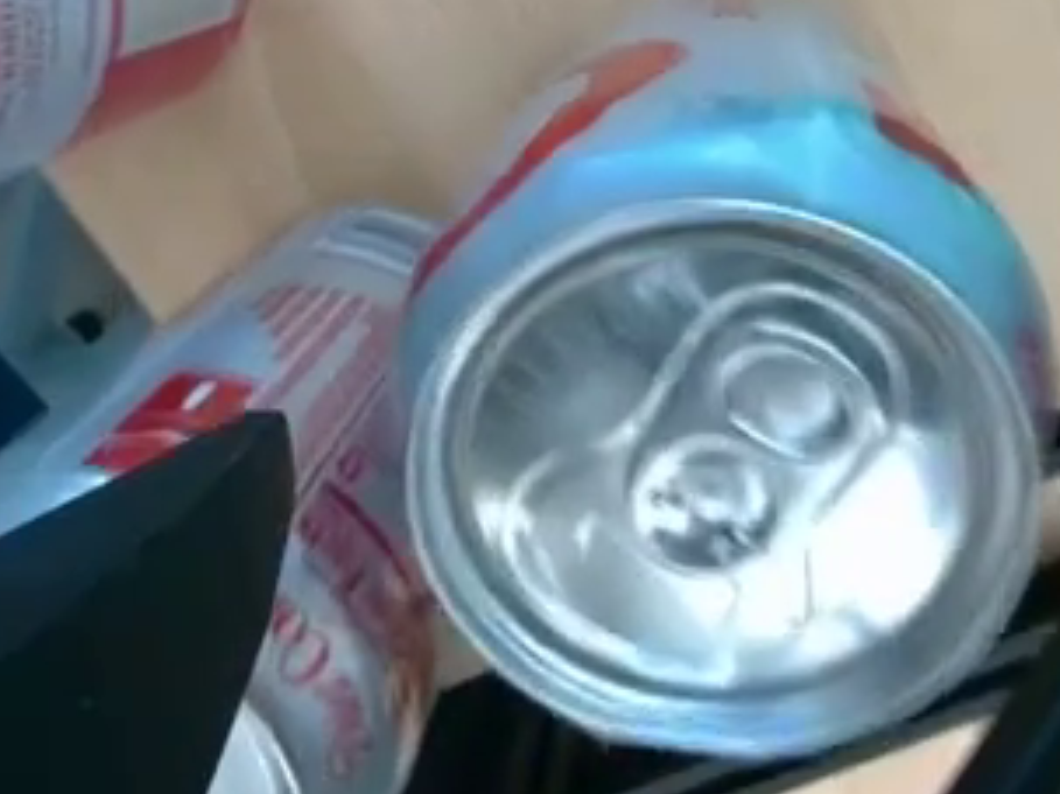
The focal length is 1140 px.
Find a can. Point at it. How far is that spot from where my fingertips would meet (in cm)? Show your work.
Where the fingertips would meet: pixel (716, 481), depth ≈ 10.9 cm
Can: pixel (722, 466), depth ≈ 10.0 cm
Forward = object depth - fingertip depth = 10.0 - 10.9 = -0.9 cm
Right of the fingertips ≈ 0.0 cm
Down from the fingertips ≈ -0.3 cm
Straight-line distance = √(forward² + right² + down²) = √((-0.9)² + 0.0² + (-0.3)²) = 0.9 cm
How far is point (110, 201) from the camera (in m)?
0.230
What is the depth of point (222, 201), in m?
0.228
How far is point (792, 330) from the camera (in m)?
0.096
